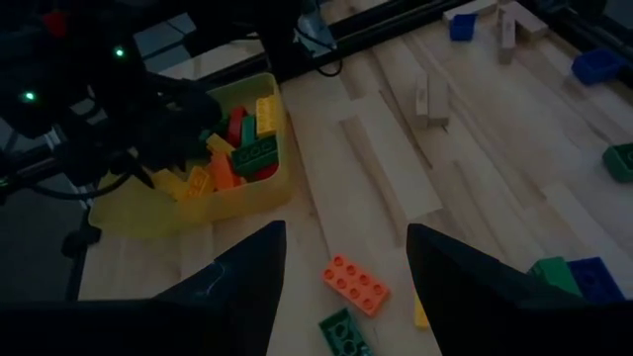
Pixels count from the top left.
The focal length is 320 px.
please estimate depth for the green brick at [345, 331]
29.0 cm.
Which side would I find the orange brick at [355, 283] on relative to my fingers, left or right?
The orange brick at [355, 283]? right.
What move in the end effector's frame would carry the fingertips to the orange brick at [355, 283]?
The gripper should go 2.3 cm to the right, 14.7 cm down and 16.0 cm forward.
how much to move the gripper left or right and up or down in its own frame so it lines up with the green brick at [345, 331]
The sideways and vertical offset from the gripper's axis to the green brick at [345, 331] is 1.2 cm to the right and 17.5 cm down.
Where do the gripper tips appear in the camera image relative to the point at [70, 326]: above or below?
In the camera image, the gripper tips are above the point at [70, 326].
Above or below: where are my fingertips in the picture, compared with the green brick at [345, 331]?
The fingertips appear above the green brick at [345, 331] in the picture.
